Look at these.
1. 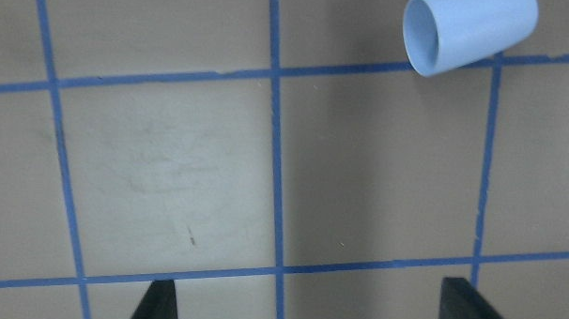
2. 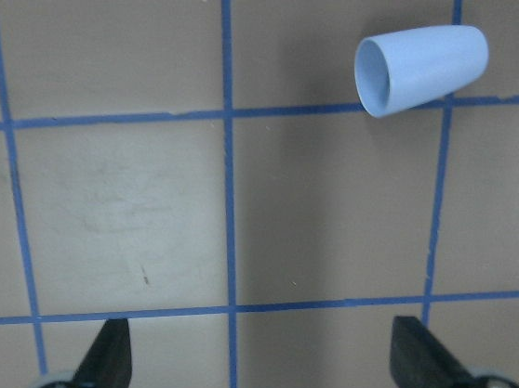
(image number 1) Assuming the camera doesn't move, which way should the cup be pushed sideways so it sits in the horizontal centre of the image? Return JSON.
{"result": "left"}
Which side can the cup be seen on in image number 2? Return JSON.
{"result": "right"}
